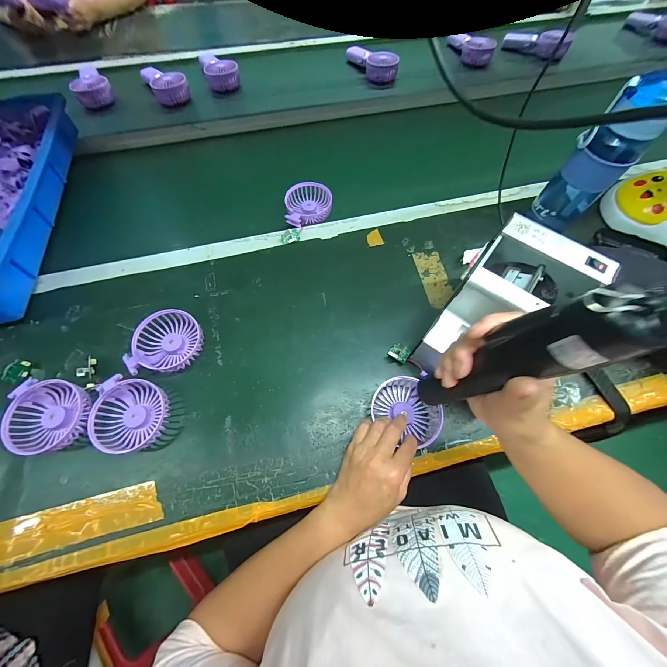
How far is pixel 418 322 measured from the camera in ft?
1.417

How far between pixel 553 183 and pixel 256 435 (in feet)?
1.919

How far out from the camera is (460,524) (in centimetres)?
27.2

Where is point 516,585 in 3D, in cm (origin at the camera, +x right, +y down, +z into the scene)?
(13.9, 19.2, 21.5)

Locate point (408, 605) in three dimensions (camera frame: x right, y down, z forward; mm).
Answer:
(58, 210, 217)

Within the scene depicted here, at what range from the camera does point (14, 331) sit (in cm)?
43.3

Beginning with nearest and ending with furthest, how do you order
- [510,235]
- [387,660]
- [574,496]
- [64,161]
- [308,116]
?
[387,660], [574,496], [510,235], [64,161], [308,116]

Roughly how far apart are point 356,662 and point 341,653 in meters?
0.012

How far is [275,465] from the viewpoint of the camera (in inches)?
14.24

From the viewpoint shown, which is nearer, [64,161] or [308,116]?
[64,161]

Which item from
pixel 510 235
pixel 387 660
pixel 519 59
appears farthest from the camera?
pixel 519 59

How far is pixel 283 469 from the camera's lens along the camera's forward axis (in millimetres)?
360

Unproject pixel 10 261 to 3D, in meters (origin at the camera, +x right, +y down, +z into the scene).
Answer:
(-0.477, -0.106, 0.416)

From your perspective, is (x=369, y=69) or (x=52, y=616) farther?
(x=369, y=69)

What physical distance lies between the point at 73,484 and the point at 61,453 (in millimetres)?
43

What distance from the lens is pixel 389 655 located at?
19.3cm

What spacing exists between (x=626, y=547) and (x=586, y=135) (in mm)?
489

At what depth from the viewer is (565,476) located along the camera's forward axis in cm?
25.7

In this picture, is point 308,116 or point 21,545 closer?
point 21,545

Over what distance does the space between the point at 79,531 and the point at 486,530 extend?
450 millimetres

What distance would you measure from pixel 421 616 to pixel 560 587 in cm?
10.7

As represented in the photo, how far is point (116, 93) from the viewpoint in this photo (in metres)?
0.766

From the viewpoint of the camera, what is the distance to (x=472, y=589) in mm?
220
